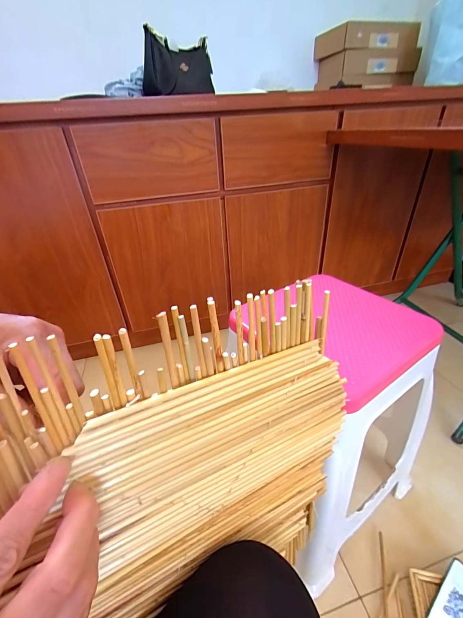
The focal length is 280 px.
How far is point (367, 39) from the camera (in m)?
1.17
